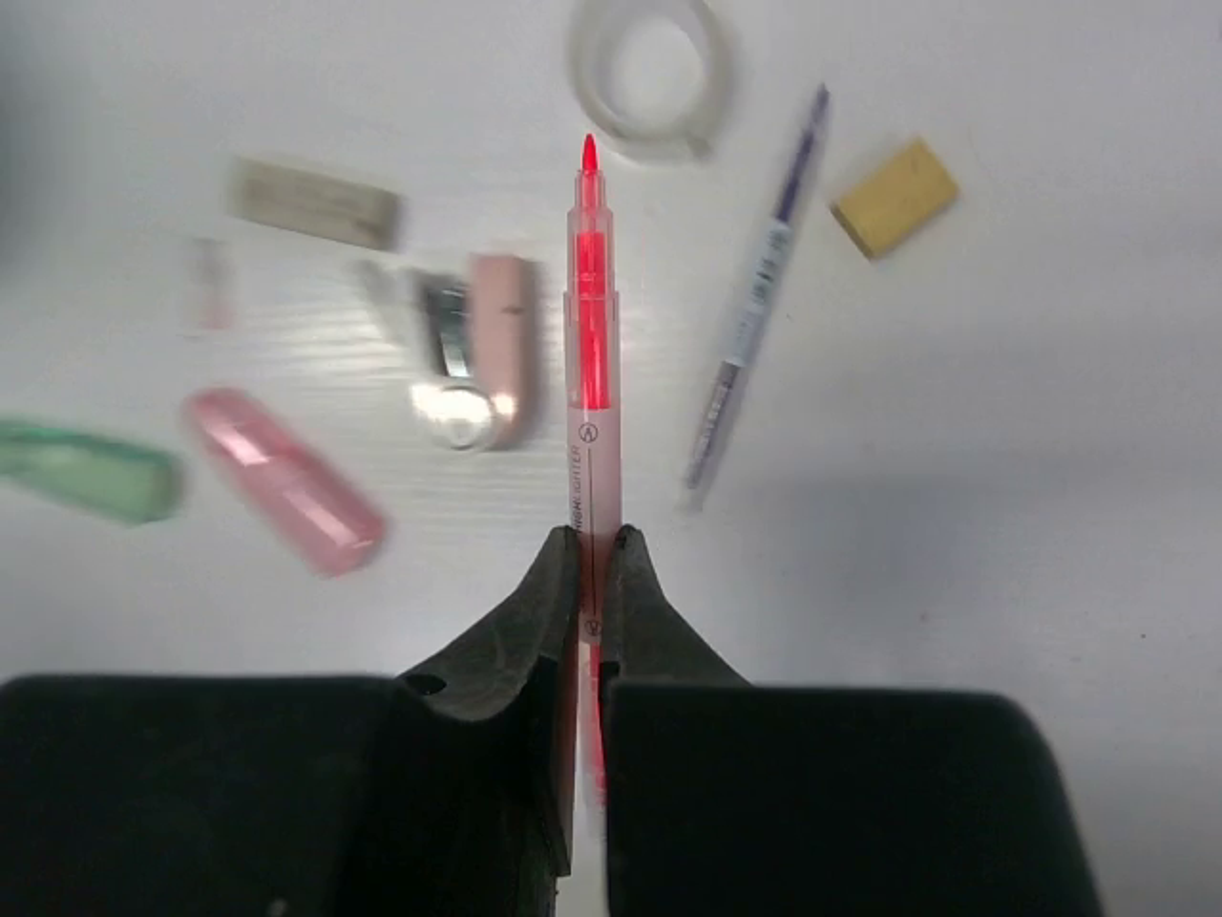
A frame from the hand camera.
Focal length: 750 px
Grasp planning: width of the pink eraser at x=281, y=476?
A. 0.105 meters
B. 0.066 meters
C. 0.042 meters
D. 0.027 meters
D
